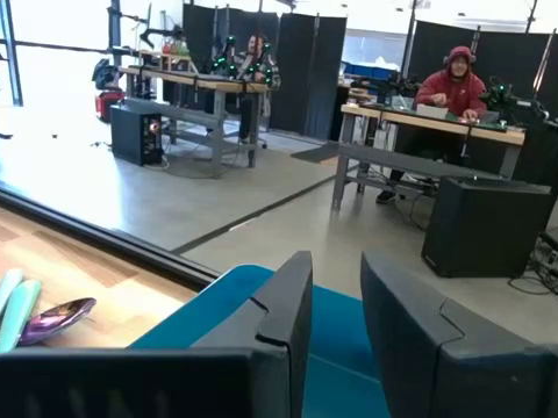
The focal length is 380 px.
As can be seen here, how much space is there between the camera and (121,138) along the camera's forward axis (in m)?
3.77

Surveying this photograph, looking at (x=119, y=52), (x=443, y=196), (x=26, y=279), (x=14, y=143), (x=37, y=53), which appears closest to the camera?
(x=26, y=279)

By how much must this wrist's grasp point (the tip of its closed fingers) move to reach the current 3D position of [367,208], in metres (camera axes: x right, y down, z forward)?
(0.745, -0.024, 3.095)

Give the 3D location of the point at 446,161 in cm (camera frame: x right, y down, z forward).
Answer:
(118.7, -33.3, 258.7)

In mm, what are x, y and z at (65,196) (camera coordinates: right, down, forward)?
(-1519, -88, 2835)

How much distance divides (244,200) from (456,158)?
5.391 feet

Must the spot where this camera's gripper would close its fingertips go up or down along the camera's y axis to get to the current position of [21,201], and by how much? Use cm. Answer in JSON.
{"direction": "up", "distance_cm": 2.9}

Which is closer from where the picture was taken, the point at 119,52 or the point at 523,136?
the point at 523,136

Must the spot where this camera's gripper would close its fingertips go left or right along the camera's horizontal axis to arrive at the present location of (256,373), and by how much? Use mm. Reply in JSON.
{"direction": "left", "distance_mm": 21}

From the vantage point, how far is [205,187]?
11.002 ft

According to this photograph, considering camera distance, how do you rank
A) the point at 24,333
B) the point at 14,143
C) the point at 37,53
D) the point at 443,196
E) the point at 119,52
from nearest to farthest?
the point at 24,333 → the point at 443,196 → the point at 14,143 → the point at 119,52 → the point at 37,53

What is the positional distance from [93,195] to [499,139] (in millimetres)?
2827

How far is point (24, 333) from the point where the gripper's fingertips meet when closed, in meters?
0.31

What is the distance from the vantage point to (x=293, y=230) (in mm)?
2666

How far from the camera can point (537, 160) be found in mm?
2538

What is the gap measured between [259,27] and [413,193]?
10.118 feet

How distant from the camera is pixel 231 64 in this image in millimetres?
3607

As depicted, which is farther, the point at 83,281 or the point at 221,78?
the point at 221,78

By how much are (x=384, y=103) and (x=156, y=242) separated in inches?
72.81

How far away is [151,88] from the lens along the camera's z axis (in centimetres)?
424.6

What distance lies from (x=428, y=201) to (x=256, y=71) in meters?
2.01

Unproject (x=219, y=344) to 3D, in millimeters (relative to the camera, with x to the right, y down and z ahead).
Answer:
(-9, 21, 59)

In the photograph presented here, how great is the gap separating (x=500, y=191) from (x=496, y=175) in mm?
372

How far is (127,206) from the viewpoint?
9.166 feet

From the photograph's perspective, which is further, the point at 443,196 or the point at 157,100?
the point at 157,100

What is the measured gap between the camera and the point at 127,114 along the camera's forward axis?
3.62 m

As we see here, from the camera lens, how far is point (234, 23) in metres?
4.64
